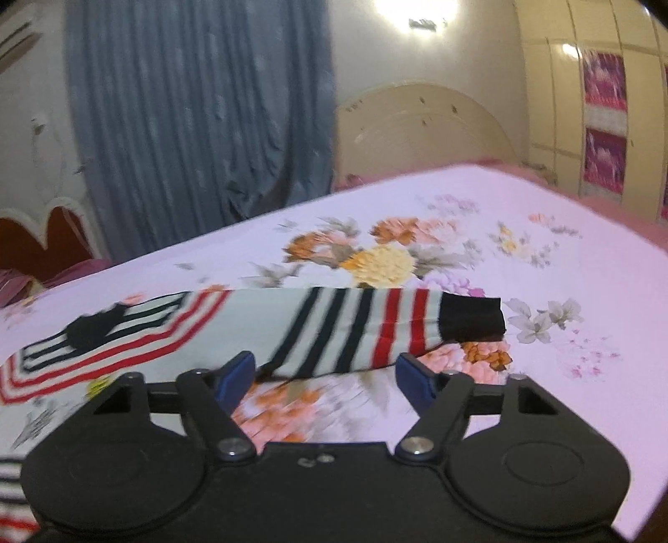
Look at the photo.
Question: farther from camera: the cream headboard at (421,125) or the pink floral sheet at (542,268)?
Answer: cream headboard

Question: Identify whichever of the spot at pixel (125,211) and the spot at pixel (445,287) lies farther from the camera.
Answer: spot at pixel (125,211)

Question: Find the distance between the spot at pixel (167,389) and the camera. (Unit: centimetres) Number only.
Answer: 7.9

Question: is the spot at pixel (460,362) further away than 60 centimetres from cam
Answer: no

